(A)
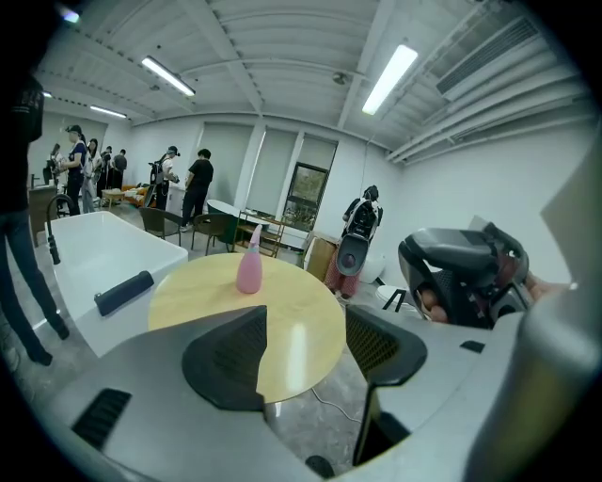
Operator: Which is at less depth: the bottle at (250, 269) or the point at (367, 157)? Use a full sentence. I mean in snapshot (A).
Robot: Checking the bottle at (250, 269) against the point at (367, 157), the one with less depth is the bottle at (250, 269).
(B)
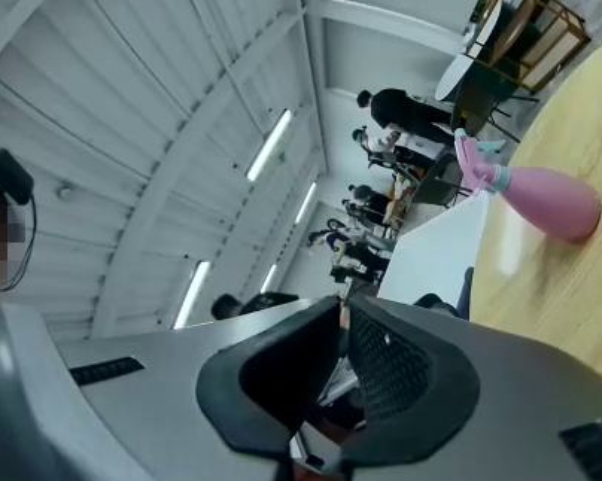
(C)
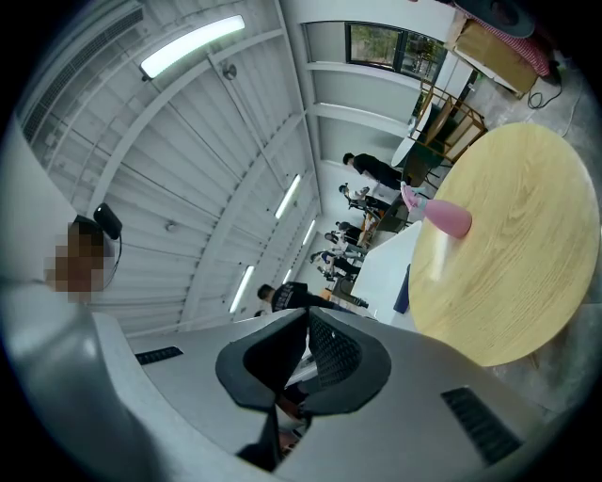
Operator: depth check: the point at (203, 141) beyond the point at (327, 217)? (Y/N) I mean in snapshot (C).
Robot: N.
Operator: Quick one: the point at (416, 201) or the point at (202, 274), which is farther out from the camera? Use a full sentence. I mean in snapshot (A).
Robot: Comparing the point at (416, 201) and the point at (202, 274), the more distant object is the point at (416, 201).
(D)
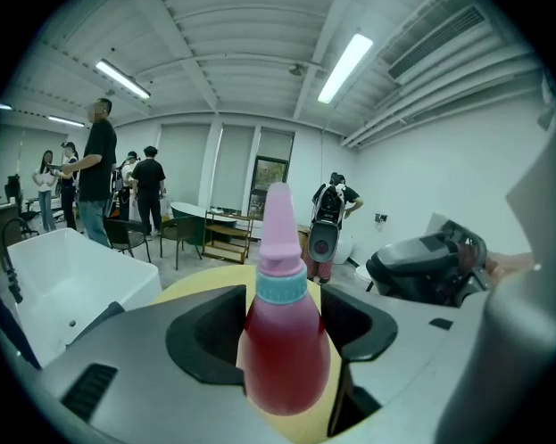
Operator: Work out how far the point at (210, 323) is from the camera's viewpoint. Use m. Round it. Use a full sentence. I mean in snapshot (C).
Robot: From where the picture was taken, the point at (210, 323) is about 2.4 meters away.
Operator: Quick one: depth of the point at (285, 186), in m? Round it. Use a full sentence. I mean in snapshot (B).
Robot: Relative to the camera, the point at (285, 186) sits at a depth of 4.0 meters.
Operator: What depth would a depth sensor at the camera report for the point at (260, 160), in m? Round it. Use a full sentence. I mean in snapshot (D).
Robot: Seen from the camera, the point at (260, 160) lies at a depth of 2.8 meters.
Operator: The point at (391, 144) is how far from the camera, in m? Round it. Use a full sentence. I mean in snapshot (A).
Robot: From the lens, the point at (391, 144) is about 2.2 meters away.
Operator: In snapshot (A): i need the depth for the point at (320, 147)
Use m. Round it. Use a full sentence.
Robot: The estimated depth of the point at (320, 147) from the camera is 2.7 meters.
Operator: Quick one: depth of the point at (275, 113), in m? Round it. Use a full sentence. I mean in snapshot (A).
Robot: Along the camera's viewing axis, the point at (275, 113) is 2.2 meters out.
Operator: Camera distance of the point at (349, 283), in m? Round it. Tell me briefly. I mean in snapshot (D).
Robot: The depth at the point at (349, 283) is 1.7 meters.
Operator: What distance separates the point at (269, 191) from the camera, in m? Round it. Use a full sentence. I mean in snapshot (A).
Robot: Judging by eye, the point at (269, 191) is 2.9 meters from the camera.
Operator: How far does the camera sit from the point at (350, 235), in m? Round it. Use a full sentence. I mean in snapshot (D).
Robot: Looking through the camera, the point at (350, 235) is about 2.2 meters away.
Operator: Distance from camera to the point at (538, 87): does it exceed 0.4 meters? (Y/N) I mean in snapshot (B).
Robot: Y.
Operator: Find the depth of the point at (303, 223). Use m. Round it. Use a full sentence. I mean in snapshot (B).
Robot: The point at (303, 223) appears at a camera distance of 4.1 meters.
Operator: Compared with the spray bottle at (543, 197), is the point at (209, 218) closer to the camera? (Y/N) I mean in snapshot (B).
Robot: N.
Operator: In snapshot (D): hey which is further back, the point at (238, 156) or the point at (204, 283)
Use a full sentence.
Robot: Between the point at (238, 156) and the point at (204, 283), the greater distance from the camera belongs to the point at (238, 156).
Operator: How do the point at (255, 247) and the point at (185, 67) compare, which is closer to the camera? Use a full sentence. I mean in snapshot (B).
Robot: When the point at (255, 247) and the point at (185, 67) are compared by distance to the camera, the closer is the point at (185, 67).
